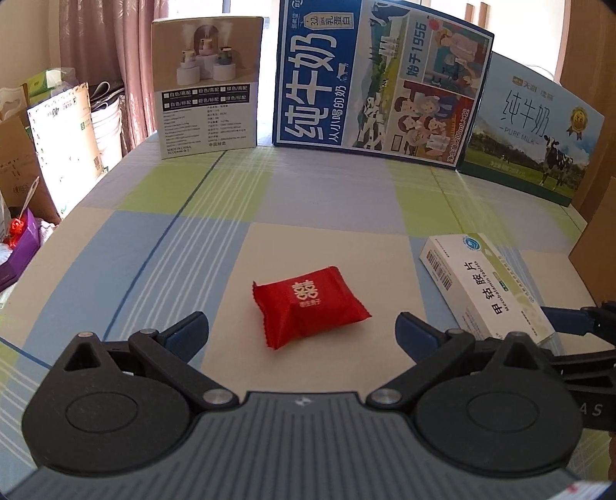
Q: ok so the checked tablecloth at pixel (270, 192) and the medicine box at pixel (485, 285), which one is further away from the camera in this shot
Answer in a sentence.
A: The checked tablecloth, it's more distant.
Q: ok so the red candy packet at pixel (312, 308) and the blue milk carton at pixel (377, 77), which one is further away from the camera in this shot
Answer in a sentence.
A: The blue milk carton, it's more distant.
Q: ok so the humidifier box at pixel (206, 96) and the point at (338, 267), which one is further away from the camera in this shot
Answer in a sentence.
A: The humidifier box at pixel (206, 96), it's more distant.
